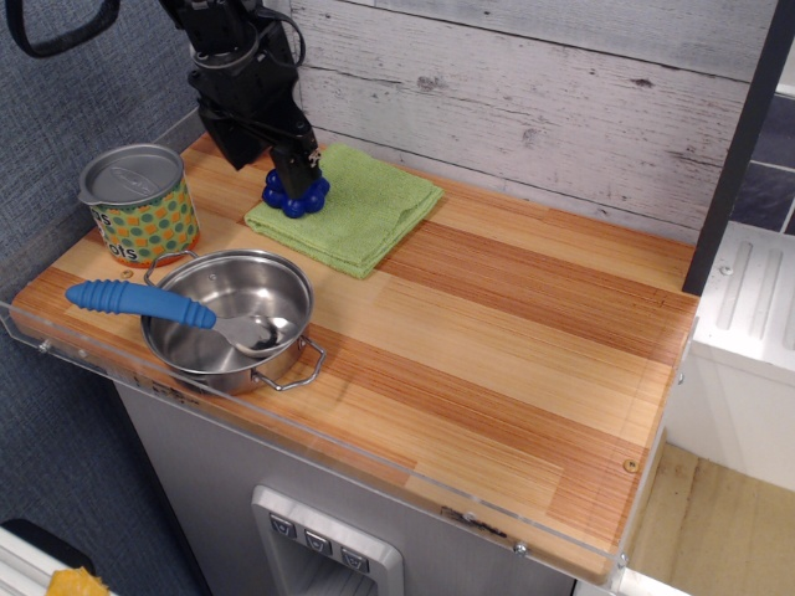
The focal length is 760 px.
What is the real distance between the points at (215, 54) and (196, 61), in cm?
1.1
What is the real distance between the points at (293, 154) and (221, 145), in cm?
7.2
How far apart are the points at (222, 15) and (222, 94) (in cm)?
6.2
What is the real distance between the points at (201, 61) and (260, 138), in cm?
7.2
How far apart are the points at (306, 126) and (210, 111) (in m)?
0.08
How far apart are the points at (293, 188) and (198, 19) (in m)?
0.12
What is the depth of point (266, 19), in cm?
44.0
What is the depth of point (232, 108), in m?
0.46
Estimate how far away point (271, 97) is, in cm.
46.5
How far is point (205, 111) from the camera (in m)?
0.49
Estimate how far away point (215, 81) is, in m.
0.45
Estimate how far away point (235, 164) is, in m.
0.53
